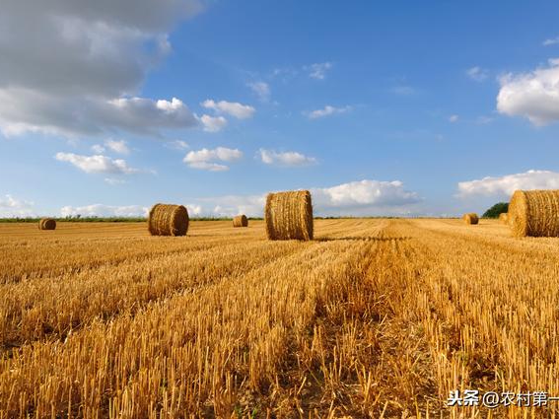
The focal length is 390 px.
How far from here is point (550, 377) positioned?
207cm

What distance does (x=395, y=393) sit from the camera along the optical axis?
2283 millimetres

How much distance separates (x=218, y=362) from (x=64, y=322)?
245 cm

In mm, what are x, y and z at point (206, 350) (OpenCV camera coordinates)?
(-525, 1019, 2799)

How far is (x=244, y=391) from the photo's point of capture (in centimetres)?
240

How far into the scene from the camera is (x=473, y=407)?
189 cm

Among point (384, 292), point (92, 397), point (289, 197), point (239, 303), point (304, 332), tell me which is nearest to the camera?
point (92, 397)

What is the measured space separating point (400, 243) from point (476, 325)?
10.1 meters

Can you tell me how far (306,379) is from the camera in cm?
248

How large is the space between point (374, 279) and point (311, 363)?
3217mm

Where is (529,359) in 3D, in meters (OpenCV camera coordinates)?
(1.76, 1.05, 2.64)

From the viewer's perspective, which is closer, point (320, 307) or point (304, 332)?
point (304, 332)

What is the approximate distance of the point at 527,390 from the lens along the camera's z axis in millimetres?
2169

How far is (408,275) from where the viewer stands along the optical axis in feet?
19.5

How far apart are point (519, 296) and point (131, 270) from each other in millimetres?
6045

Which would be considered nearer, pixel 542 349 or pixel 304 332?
pixel 542 349

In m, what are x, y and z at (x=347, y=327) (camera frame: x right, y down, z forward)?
(0.60, 1.05, 3.39)

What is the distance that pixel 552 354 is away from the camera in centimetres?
261

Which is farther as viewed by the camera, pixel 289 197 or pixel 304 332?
pixel 289 197

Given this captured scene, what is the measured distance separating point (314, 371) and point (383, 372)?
0.49 m

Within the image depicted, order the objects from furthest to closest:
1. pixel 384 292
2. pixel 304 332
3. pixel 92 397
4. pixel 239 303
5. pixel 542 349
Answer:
pixel 384 292, pixel 239 303, pixel 304 332, pixel 542 349, pixel 92 397

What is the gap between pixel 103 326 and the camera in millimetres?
3665

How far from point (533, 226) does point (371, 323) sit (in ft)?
47.9
